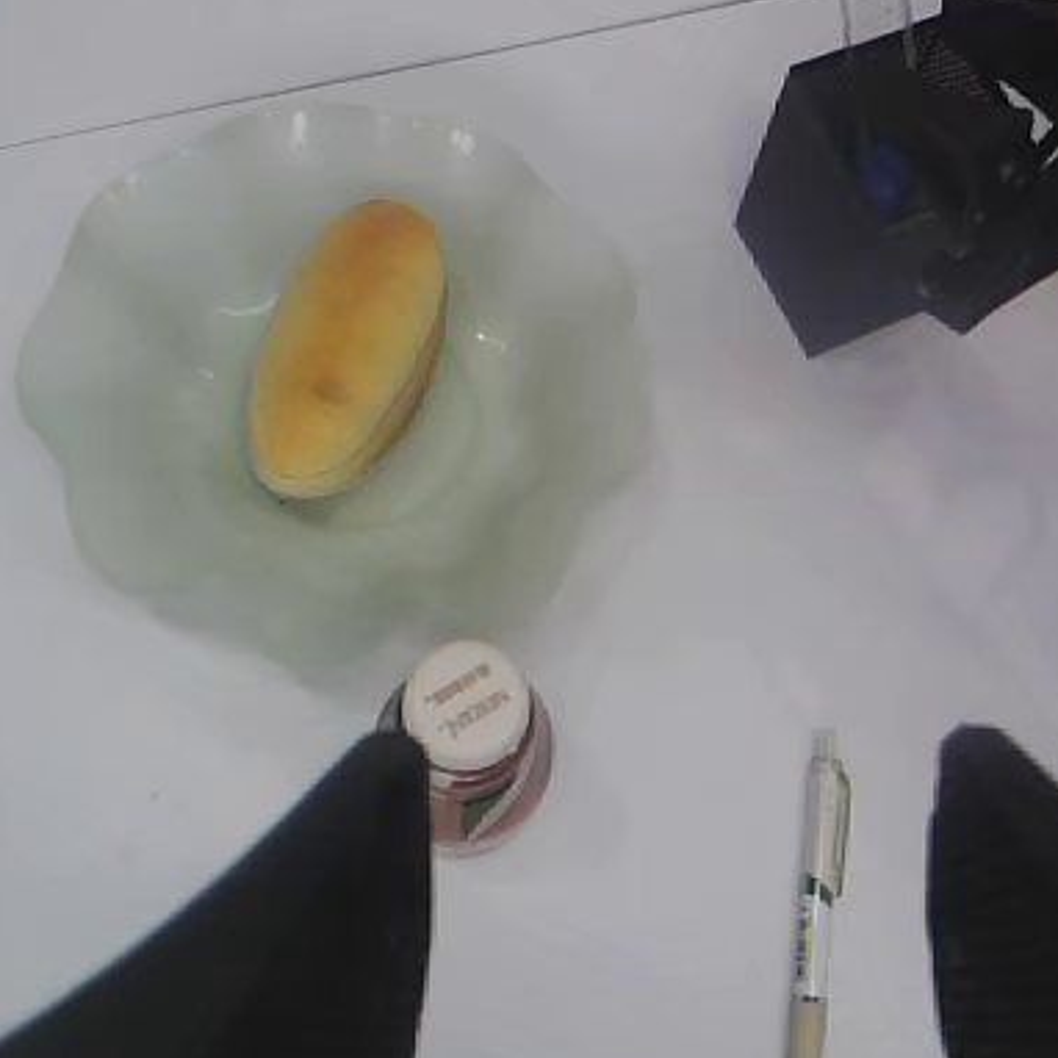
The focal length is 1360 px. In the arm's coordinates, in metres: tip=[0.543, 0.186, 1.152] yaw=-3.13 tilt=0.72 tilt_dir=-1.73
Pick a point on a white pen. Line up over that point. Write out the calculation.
White pen: pixel (815, 945)
Where the gripper would land: (502, 923)
Error right in the picture ≈ 0.111 m
Error up in the picture ≈ -0.006 m
Picture right, in the arm's axes = (cos(yaw), sin(yaw)) = (cos(-3.13), sin(-3.13)) = (-1.000, -0.012)
Picture up, in the arm's axes = (-sin(yaw), cos(yaw)) = (0.012, -1.000)
Move = error right × picture right + error up × picture up = 0.111 × (-1.000, -0.012) + (-0.006) × (0.012, -1.000) = (-0.111, 0.005) m
Goal = tip + move = (0.543, 0.186) + (-0.111, 0.005) = (0.432, 0.191) m
Distance to move = √((-0.111)² + 0.005²) = 0.111 m
Lined up before the move (within 0.02 m)? 0.111 ≥ 0.02, so no
